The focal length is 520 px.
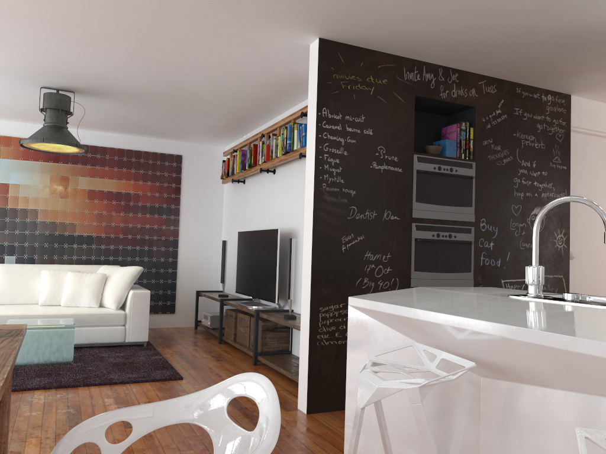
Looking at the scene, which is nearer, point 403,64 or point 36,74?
point 403,64

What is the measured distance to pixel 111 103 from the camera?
5.33 m

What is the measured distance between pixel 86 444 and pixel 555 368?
2.42 metres

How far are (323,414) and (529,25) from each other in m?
2.79

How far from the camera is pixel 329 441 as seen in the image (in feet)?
9.65

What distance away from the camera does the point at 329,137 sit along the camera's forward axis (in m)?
3.55

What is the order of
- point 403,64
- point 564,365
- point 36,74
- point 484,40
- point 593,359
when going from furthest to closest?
point 36,74 > point 403,64 > point 484,40 > point 564,365 > point 593,359

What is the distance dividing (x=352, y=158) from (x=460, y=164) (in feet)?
3.12

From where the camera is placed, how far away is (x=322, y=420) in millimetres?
3301

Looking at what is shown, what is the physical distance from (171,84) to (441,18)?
2479 mm

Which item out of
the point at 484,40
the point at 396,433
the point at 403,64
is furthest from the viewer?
the point at 403,64

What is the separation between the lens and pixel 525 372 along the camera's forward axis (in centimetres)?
145

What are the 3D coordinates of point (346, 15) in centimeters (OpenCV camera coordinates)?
(27, -129, 320)

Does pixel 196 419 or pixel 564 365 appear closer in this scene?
pixel 564 365

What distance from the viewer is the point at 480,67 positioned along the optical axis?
400cm

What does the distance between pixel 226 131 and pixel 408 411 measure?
5.06m

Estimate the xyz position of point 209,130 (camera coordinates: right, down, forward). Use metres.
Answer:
(-1.14, -1.18, 6.42)

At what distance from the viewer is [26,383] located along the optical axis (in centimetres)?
387

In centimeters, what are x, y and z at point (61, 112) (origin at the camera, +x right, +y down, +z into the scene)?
(-222, -106, 484)

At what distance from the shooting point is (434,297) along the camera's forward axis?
6.96 feet

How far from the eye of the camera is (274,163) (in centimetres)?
524

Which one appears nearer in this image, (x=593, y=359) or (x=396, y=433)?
(x=593, y=359)

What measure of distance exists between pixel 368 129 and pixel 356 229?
0.71 m
